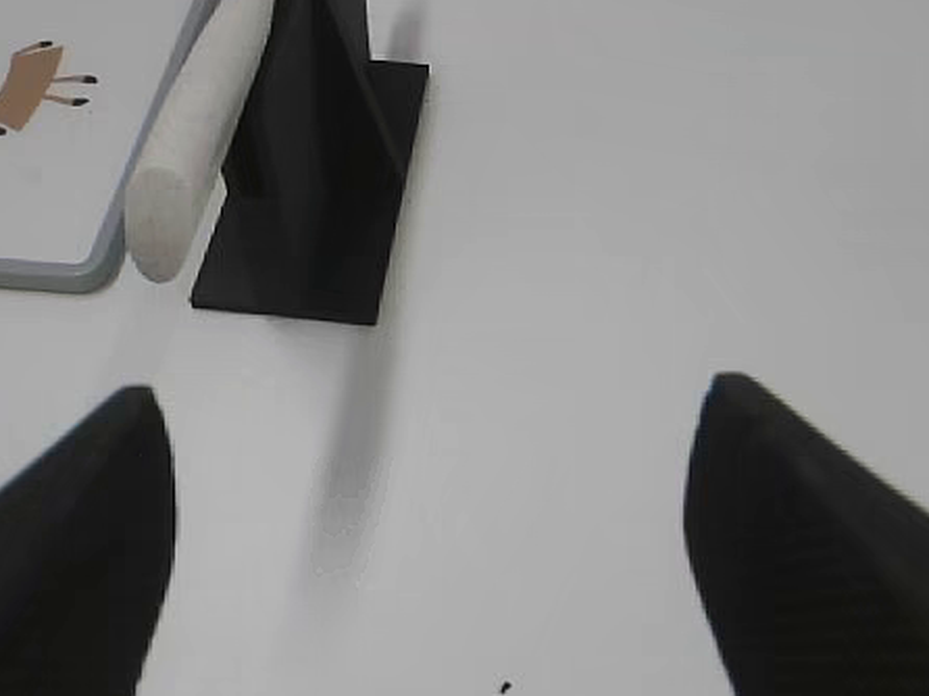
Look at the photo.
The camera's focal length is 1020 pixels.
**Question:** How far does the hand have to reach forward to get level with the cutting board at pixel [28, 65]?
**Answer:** around 399 mm

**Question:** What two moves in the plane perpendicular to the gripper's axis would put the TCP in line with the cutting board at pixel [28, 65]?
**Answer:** 191 mm left, 52 mm down

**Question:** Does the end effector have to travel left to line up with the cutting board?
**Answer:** yes

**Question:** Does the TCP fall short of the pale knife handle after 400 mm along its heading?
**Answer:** no

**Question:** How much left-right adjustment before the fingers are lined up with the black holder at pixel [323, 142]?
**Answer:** 39 mm left

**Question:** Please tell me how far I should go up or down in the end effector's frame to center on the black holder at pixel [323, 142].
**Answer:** 56 mm down

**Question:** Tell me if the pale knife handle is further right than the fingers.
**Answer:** no

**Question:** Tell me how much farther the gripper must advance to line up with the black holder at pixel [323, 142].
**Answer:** around 290 mm

